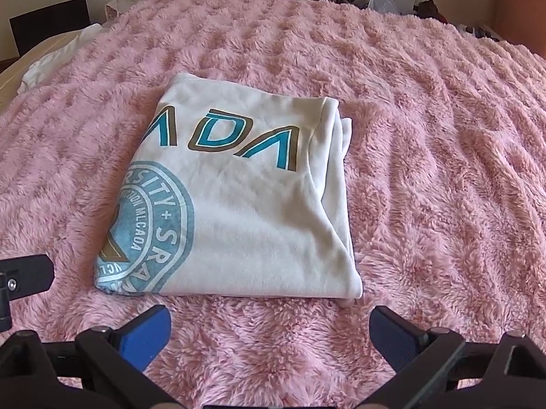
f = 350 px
In the real world, how wide is the printed cream garment at (233, 198)? No need to be exact.

23 cm

Please report the distance between the lens and the pink blanket at (495, 173). No need to be exact.

40 cm

